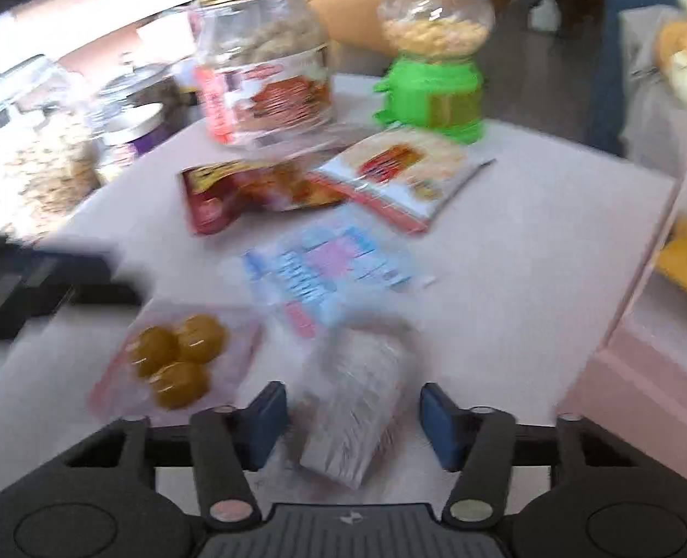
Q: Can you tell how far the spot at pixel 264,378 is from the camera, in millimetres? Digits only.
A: 176
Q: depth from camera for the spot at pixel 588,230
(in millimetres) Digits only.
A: 223
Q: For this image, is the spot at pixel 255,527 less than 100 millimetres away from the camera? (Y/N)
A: Y.
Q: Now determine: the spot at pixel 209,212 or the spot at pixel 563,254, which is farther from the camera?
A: spot at pixel 209,212
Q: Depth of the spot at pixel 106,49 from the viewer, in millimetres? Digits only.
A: 1489
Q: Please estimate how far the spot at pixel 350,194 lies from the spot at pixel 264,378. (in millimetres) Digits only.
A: 127
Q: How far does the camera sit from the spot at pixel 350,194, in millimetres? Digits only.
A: 249
